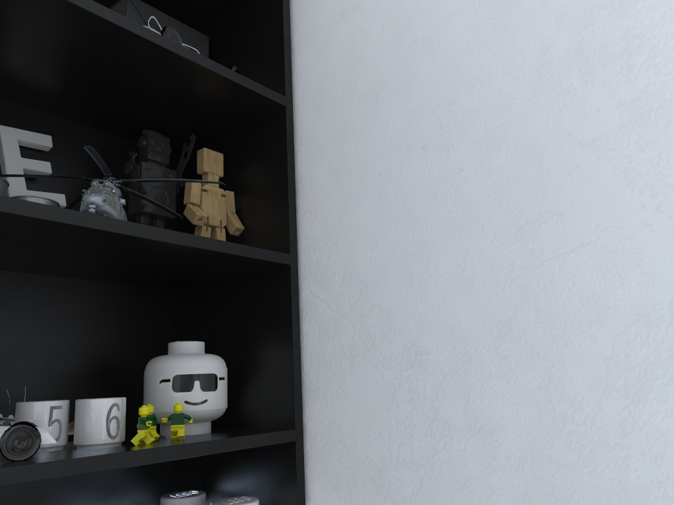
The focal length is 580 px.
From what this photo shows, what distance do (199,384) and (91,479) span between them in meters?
0.29

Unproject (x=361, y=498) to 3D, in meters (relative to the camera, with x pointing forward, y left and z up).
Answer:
(0.91, -0.04, -0.38)

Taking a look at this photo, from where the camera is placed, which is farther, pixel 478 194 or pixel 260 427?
pixel 260 427

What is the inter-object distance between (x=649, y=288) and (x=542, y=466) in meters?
0.26

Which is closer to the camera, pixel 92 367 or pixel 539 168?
pixel 539 168

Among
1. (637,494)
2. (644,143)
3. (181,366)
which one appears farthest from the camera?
(181,366)

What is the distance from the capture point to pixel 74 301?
1062 millimetres

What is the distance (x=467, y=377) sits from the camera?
0.83 metres

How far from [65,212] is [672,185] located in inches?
29.1

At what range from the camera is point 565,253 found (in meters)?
0.76

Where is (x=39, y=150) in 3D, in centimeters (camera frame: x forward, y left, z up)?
(106, 54, 19)

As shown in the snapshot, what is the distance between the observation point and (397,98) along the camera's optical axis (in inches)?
38.3

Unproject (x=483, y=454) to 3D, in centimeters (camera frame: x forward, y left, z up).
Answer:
(80, -20, -27)

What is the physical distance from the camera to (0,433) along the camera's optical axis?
69cm

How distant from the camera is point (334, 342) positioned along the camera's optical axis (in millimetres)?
986

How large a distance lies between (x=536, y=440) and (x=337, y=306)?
1.25 feet

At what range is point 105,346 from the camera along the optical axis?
1095 millimetres

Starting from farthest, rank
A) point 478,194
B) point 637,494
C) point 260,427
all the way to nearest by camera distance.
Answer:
point 260,427 → point 478,194 → point 637,494

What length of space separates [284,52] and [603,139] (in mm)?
629

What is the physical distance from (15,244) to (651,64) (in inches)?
34.4

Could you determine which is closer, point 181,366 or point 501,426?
point 501,426

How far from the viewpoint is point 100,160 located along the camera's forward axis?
82 cm

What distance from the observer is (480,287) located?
0.83 m
